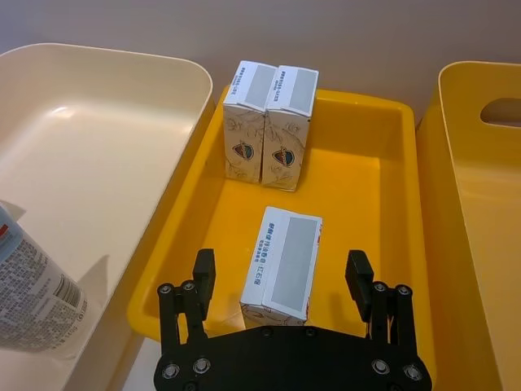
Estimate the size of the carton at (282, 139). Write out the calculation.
Real span ≈ 11.0 cm
Endpoints: (274, 185), (297, 68)
Span in the image = √((297 - 274)² + (185 - 68)²) = 119 px
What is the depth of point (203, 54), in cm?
32.4
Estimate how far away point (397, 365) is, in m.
0.111
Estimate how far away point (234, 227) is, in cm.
30.6
